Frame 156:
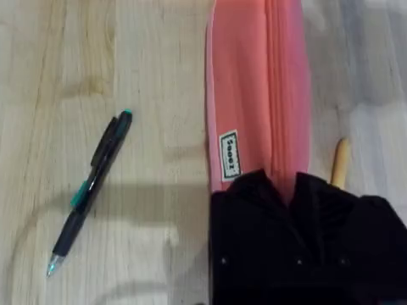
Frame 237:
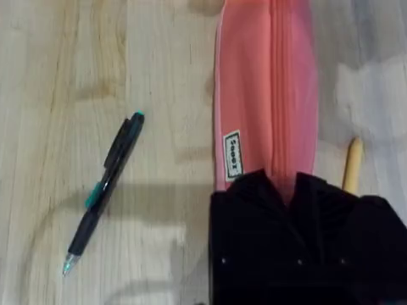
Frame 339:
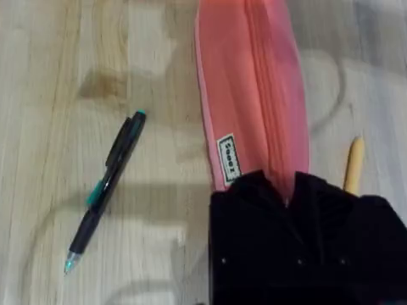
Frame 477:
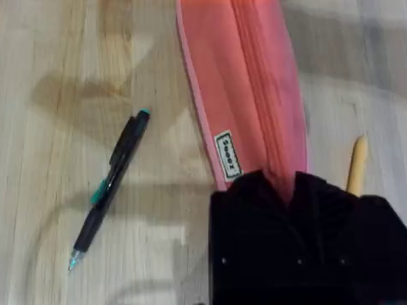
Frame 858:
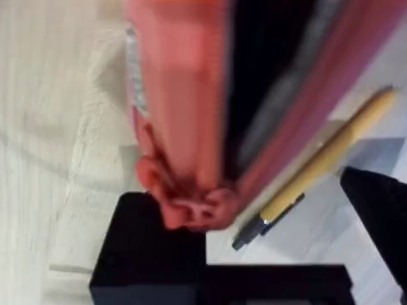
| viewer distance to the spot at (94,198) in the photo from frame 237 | 256 millimeters |
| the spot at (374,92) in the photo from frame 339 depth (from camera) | 300 millimeters |
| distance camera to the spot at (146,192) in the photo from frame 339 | 266 millimeters |
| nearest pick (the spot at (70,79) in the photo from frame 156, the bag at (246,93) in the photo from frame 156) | the bag at (246,93) in the photo from frame 156 |
